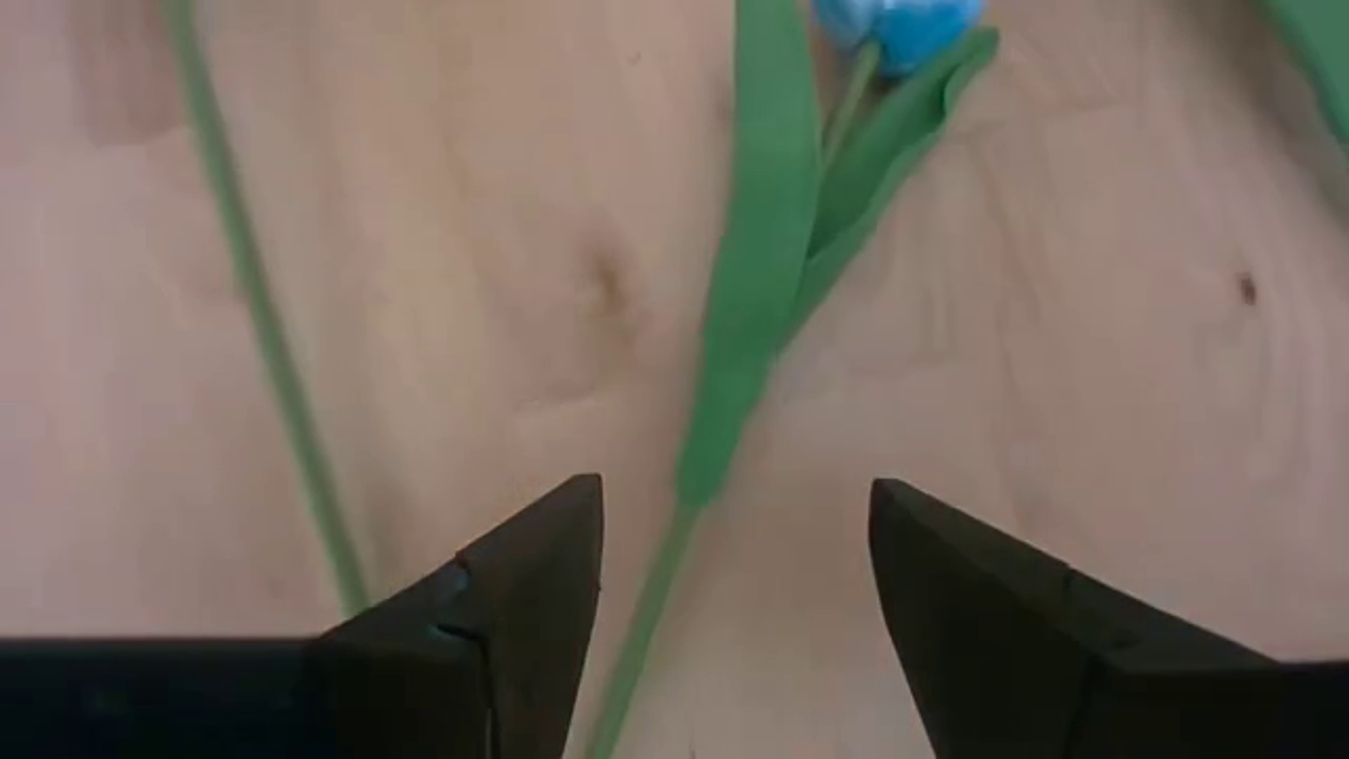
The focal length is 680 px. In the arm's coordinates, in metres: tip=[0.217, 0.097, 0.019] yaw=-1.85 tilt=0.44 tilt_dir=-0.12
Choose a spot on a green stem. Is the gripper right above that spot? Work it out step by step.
Green stem: at (321, 483)
Where the gripper would land: (740, 482)
Gap right in the image ≈ -0.091 m
Gap up in the image ≈ -0.001 m
Image right, in the arm's axes = (cos(yaw), sin(yaw)) = (cos(-1.85), sin(-1.85)) = (-0.276, -0.961)
Image up, in the arm's axes = (-sin(yaw), cos(yaw)) = (0.961, -0.276)
Move = gap right × image right + gap up × image up = -0.091 × (-0.276, -0.961) + (-0.001) × (0.961, -0.276) = (0.024, 0.088) m
New position = tip + move = (0.217, 0.097) + (0.024, 0.088) = (0.241, 0.185) m
Distance to move = √(0.024² + 0.088²) = 0.091 m
Lined up (within 0.02 m)? 0.091 ≥ 0.02, so no
